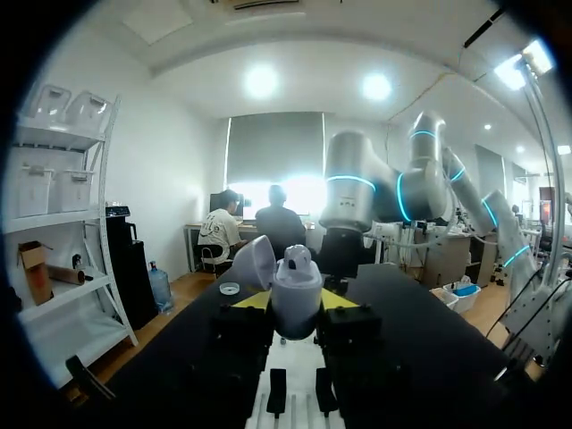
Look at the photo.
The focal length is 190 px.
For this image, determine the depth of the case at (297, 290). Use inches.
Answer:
roughly 3.3 inches
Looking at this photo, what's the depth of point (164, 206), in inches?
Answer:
roughly 74.5 inches
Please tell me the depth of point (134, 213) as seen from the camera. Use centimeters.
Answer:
roughly 142.0 centimeters
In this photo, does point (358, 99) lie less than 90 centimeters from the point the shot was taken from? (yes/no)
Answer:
no
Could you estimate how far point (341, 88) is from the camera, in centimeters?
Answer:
roughly 198.3 centimeters
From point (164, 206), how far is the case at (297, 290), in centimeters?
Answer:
roughly 241.5 centimeters
